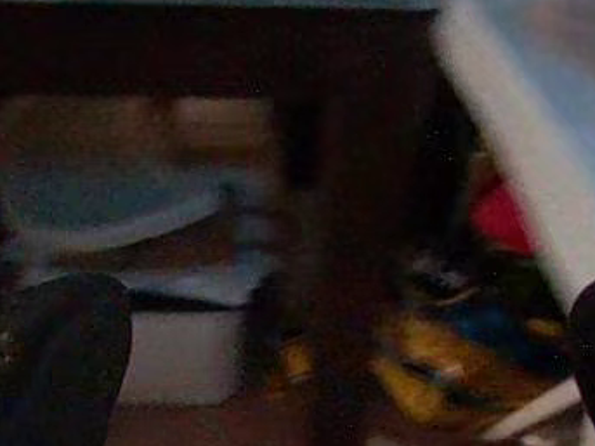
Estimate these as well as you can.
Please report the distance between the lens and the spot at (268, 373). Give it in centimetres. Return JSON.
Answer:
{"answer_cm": 100.7}
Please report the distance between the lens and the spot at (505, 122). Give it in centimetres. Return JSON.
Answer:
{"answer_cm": 36.5}
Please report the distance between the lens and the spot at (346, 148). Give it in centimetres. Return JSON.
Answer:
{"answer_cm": 53.8}
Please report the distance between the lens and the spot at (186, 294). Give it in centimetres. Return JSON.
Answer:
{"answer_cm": 86.9}
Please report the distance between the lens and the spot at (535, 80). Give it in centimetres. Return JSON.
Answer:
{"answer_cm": 34.8}
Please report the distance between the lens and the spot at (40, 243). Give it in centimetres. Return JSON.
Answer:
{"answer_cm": 87.3}
